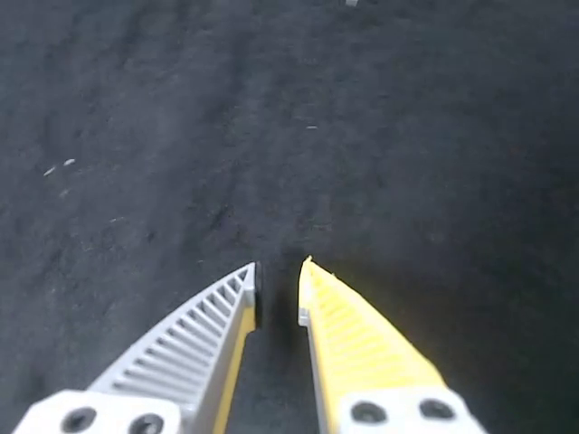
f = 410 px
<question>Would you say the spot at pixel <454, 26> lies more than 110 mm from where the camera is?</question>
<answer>yes</answer>
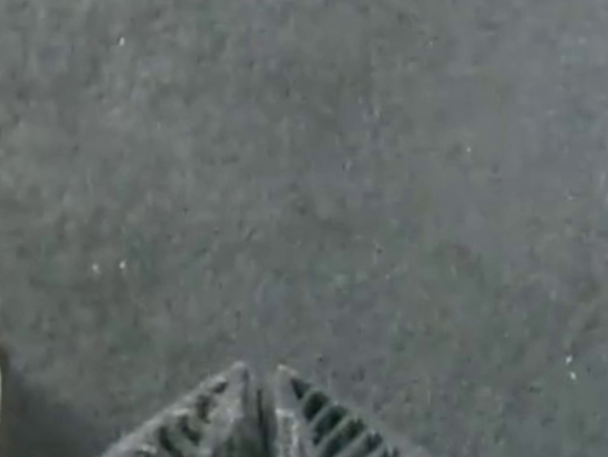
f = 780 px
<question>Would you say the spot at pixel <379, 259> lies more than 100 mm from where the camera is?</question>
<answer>yes</answer>
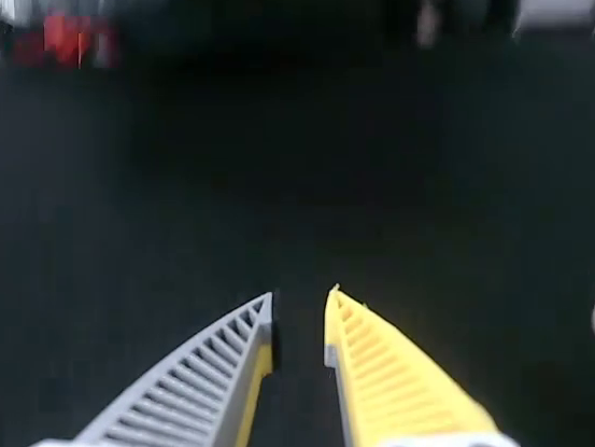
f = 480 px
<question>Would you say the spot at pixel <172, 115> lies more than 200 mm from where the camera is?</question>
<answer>yes</answer>
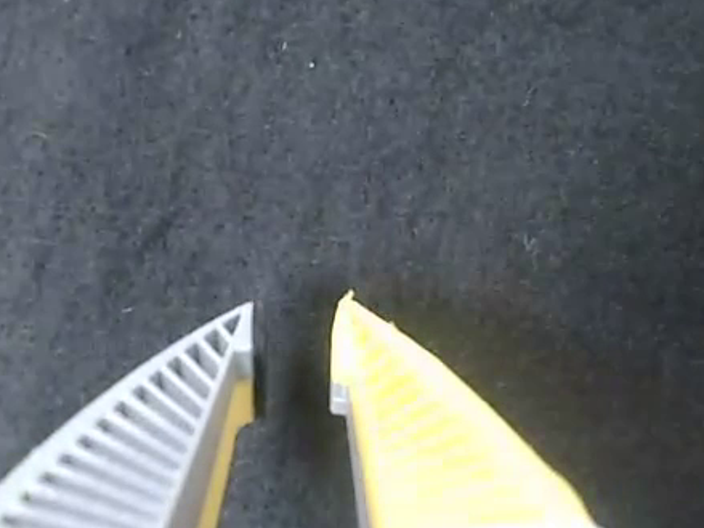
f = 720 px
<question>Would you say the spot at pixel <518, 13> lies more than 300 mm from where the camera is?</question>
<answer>no</answer>
